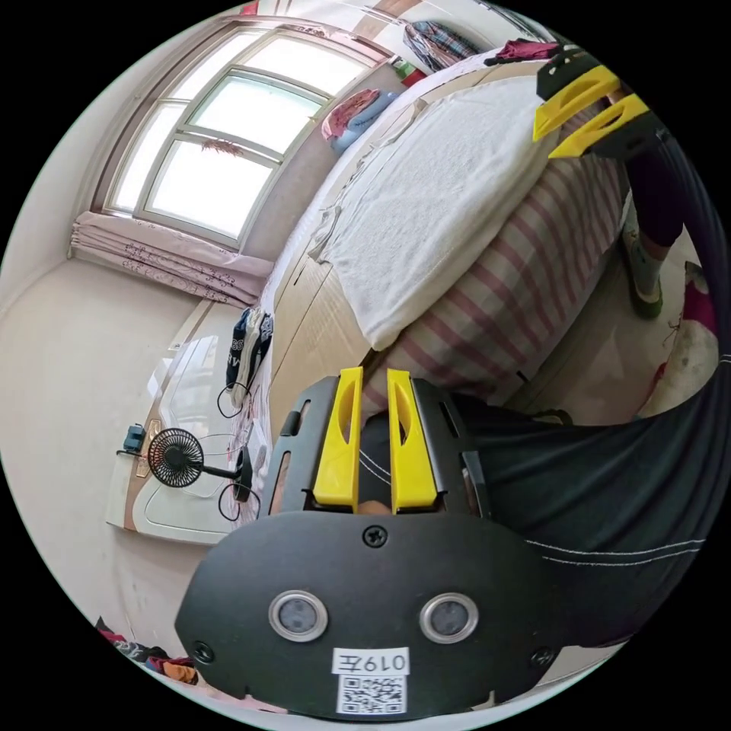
The point at (x=483, y=327) appears at a camera distance of 279 mm.
From where the picture was taken, the point at (x=243, y=263) is about 2266 mm away.
The camera is separated from the point at (x=236, y=349) by 1089 mm.
In this image, the point at (x=253, y=256) is behind the point at (x=233, y=440) by roughly 1320 mm.
The distance between the lens and the point at (x=308, y=182) is 2068 mm.
The point at (x=337, y=323) lies at roughly 414 mm from the camera.
